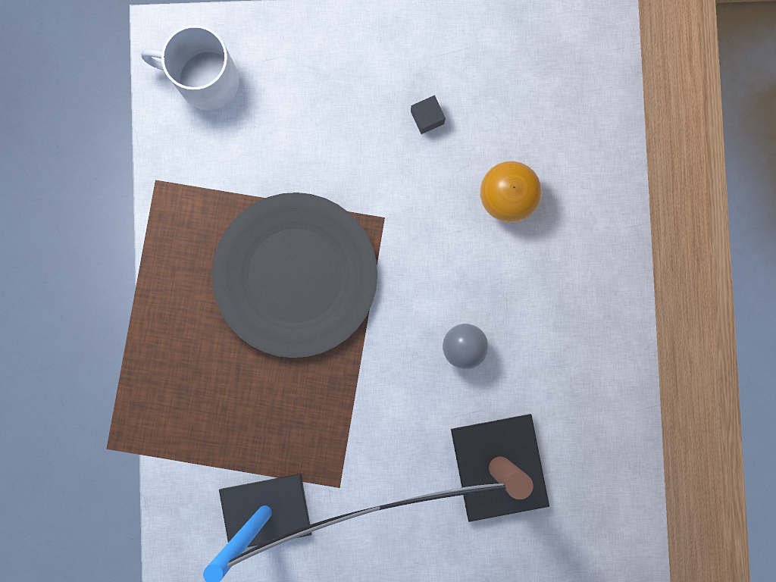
* **distance camera to the ball located at column 465, row 346:** 1.34 m.
* **camera range gap point column 67, row 232 over the plate located at column 294, row 275:** 0.94 m.
* **which nearer the mug located at column 197, row 67 vs point column 123, row 111:** The mug located at column 197, row 67.
* **3D distance between the mug located at column 197, row 67 and the ball located at column 465, row 346:** 0.52 m.
* **point column 317, row 342 range from camera:** 1.39 m.
* **depth of point column 222, row 490:** 1.37 m.
